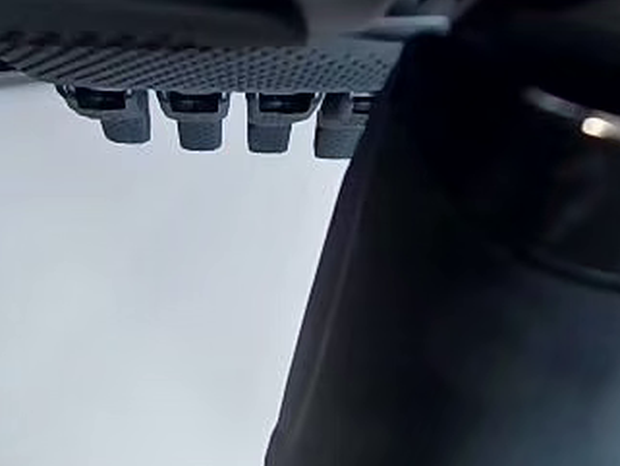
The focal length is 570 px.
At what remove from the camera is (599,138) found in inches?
1.99

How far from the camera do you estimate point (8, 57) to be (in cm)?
7.6

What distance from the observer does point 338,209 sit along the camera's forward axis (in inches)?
2.77

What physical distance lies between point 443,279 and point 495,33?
0.023m

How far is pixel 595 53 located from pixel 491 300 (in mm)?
23

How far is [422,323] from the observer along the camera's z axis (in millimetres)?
57

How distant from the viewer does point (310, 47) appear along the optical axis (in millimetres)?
66

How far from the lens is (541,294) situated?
0.173 feet

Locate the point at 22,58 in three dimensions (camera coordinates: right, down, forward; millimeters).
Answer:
(-41, -25, 78)

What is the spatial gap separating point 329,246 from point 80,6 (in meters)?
0.039

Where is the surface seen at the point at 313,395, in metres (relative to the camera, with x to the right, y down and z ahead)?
(0.000, 0.019, 0.067)

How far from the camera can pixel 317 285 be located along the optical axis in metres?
0.073

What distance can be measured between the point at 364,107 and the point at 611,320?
0.064 m

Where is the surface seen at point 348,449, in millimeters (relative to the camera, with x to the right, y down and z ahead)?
(4, 23, 63)

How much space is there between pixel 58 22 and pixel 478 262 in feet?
0.153

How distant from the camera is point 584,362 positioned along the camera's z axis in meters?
0.054

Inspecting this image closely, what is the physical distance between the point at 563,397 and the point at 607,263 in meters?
0.013

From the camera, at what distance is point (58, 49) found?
7.1 cm
